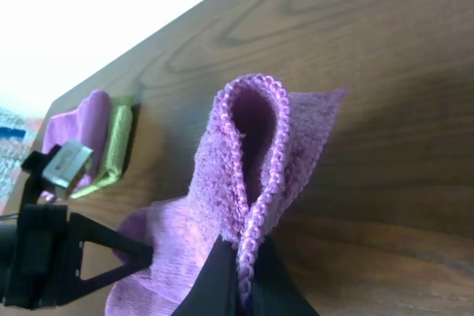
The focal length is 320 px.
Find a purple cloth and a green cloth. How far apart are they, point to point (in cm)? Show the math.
Purple cloth: at (80, 125), depth ~ 42.9 cm
Green cloth: at (121, 116), depth ~ 43.5 cm
Gap across the image ~ 5.6 cm
Depth gap = 43.5 - 42.9 = 0.6 cm
Distance = sqrt(gap across the image**2 + depth gap**2) = sqrt(5.6**2 + 0.6**2) = 5.6 cm
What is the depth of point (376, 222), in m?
0.175
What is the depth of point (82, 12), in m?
0.558
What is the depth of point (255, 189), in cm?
9.3
